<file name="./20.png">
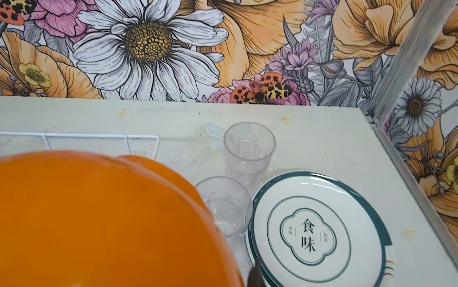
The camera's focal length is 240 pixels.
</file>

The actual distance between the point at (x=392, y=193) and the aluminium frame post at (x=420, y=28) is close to 32 cm.
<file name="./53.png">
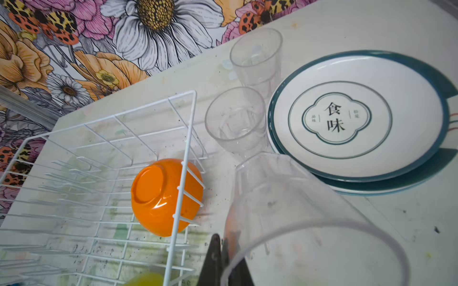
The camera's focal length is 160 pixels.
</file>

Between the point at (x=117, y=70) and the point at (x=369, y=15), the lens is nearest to the point at (x=369, y=15).
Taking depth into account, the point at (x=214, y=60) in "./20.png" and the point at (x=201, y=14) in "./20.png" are 10 cm apart.
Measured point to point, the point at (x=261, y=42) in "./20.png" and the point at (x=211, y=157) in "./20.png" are 26 cm apart.
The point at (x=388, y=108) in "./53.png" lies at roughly 20 cm from the camera.
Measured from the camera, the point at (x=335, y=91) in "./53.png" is 23 cm away.
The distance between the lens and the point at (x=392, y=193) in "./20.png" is 43 cm.
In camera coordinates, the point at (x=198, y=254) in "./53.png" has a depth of 24 cm.
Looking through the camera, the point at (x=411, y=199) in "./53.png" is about 18 cm away.
